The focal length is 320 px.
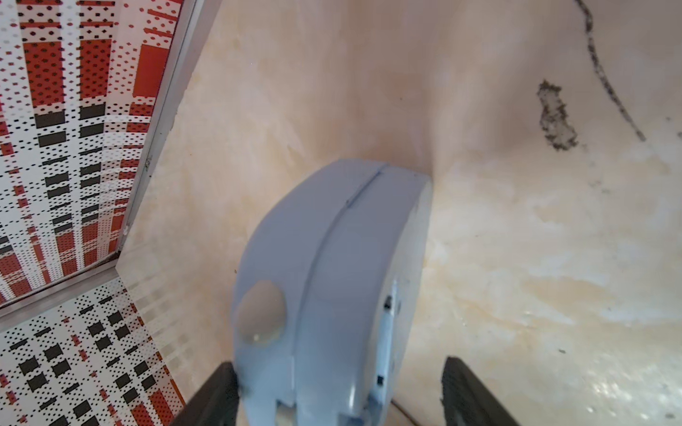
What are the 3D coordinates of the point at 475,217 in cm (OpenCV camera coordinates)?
(5.6, 0.2, 13.4)

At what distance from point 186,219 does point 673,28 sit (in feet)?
1.163

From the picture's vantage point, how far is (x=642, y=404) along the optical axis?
0.121 m

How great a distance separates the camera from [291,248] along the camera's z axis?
3.62 inches

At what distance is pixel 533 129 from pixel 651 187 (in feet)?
0.121

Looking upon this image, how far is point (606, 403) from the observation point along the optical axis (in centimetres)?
12.8

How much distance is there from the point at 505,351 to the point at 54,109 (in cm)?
38.7

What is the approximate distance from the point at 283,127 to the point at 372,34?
79 mm

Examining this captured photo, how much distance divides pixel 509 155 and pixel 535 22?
0.136 ft

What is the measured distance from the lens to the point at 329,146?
17.7 centimetres

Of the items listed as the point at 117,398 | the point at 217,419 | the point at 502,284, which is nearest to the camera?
the point at 217,419

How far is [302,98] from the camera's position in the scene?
17.8 cm

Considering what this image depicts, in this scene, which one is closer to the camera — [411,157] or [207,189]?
[411,157]

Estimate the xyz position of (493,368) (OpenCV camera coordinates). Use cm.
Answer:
(7.1, 6.8, 15.2)

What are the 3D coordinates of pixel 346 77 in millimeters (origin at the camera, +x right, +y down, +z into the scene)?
(3, -62, 155)

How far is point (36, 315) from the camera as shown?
56.7 cm

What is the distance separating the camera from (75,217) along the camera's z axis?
17.70 inches

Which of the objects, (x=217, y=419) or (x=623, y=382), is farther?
(x=623, y=382)

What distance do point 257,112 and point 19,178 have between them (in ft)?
1.002

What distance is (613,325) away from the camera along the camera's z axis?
11.8cm

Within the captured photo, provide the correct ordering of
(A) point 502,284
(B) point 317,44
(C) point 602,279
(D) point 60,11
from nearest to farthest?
(C) point 602,279
(A) point 502,284
(B) point 317,44
(D) point 60,11

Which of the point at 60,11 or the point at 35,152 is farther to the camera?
the point at 35,152

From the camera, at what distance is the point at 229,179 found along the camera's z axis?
25.0 cm
